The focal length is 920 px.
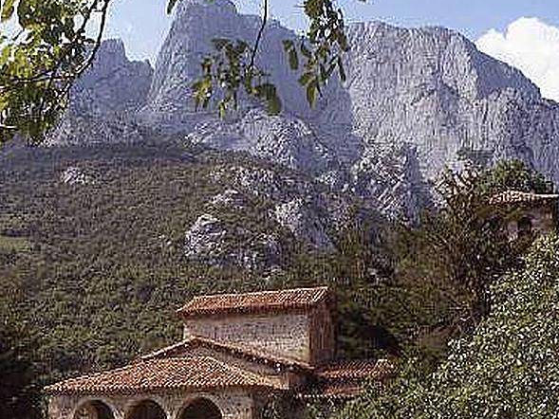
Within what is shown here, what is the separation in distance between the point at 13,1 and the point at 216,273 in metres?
46.0

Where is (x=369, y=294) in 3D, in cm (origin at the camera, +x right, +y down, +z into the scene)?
(228, 215, 2331)

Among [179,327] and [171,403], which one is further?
[179,327]

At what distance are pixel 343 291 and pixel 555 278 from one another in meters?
17.6

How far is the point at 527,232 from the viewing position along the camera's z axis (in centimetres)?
2179

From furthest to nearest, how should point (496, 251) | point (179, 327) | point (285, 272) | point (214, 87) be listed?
point (285, 272)
point (179, 327)
point (496, 251)
point (214, 87)

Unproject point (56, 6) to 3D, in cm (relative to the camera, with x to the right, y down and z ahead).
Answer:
(-69, -63, 280)

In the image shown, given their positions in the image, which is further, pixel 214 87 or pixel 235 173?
pixel 235 173

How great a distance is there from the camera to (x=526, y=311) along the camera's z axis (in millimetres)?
11125

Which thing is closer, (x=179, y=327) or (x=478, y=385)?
(x=478, y=385)

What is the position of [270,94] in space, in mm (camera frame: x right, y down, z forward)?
(-25, -336, 2663)

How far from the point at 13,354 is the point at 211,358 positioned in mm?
6692

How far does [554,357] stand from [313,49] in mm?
8112

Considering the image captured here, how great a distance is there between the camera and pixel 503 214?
63.5ft

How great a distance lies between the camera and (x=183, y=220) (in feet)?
183

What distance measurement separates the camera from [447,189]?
19817mm

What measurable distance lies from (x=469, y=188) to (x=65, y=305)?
29.0m

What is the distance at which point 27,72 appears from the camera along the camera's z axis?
2802 millimetres

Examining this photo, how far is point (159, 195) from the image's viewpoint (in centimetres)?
6089

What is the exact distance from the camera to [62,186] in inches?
2447

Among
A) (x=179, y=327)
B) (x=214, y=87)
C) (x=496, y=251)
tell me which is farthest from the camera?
(x=179, y=327)

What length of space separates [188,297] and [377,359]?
21.2 metres

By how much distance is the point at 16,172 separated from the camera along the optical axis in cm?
6367
